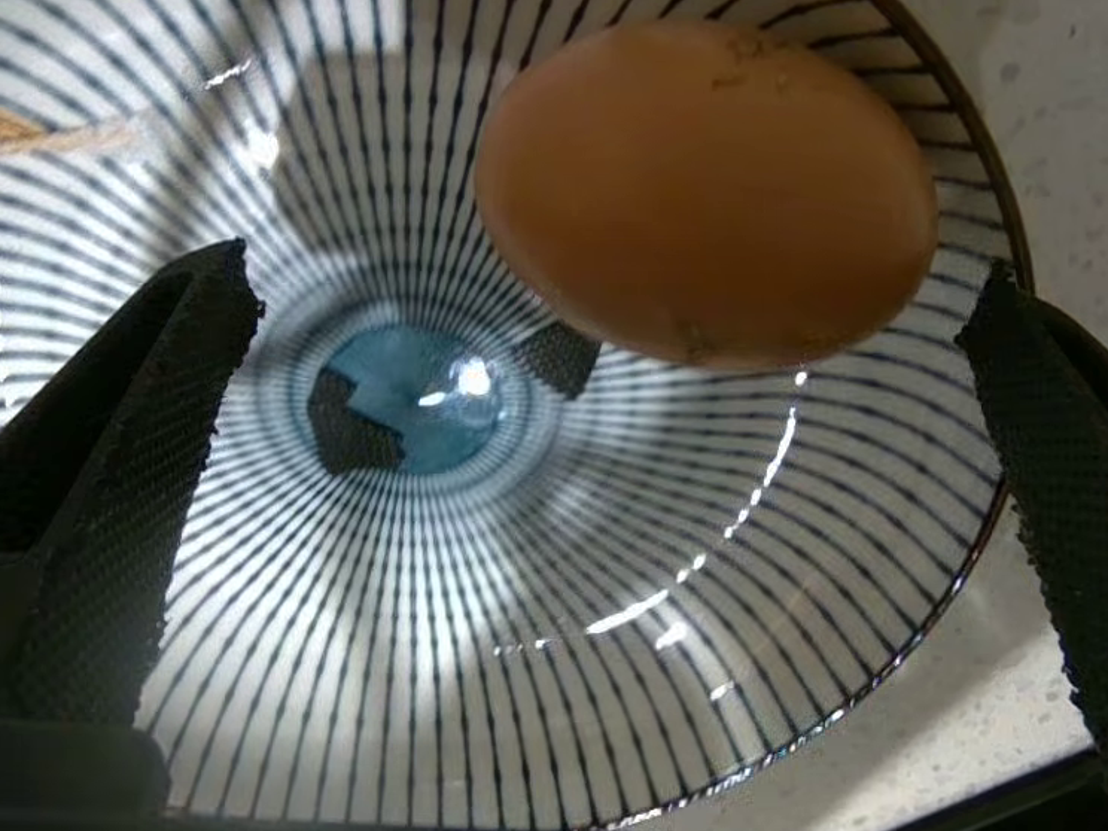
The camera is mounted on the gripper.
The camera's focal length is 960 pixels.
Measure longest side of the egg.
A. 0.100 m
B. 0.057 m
B. 0.057 m

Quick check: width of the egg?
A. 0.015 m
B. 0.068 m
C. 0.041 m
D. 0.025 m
C. 0.041 m

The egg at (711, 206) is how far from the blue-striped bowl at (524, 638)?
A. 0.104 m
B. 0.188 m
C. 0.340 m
A. 0.104 m

